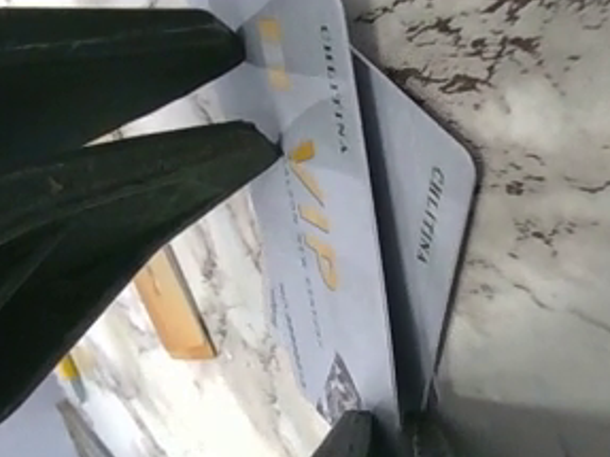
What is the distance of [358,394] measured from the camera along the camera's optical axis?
0.156 meters

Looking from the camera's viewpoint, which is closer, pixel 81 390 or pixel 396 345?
pixel 396 345

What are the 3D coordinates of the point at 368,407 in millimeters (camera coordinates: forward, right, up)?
(154, 12, -33)

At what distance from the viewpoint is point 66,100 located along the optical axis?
5.70 inches

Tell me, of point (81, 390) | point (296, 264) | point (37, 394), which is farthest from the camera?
point (37, 394)

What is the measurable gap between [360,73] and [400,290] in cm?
3.5

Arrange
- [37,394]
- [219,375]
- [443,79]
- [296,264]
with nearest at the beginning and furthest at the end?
[443,79], [296,264], [219,375], [37,394]

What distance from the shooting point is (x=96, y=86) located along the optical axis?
14.4cm

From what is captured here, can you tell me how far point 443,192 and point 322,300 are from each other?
0.051 meters

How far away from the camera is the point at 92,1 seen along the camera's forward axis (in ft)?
0.739

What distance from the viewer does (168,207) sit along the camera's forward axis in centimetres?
14.3

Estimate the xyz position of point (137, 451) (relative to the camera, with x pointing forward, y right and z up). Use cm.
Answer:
(47.8, -9.4, -12.6)

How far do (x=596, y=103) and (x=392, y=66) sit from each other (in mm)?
37

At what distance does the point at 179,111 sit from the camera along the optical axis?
0.197 metres

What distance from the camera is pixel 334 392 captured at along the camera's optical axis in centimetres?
16.7

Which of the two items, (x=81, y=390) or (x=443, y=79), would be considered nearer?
(x=443, y=79)

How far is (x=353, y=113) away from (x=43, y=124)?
0.055 m

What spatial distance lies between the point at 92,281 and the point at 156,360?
0.186 metres

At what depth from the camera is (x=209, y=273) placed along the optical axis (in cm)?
22.7

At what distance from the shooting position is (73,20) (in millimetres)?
136

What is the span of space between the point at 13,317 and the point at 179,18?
59 millimetres

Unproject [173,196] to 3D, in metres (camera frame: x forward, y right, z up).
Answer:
(0.141, -0.021, 0.005)

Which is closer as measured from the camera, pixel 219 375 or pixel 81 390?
pixel 219 375
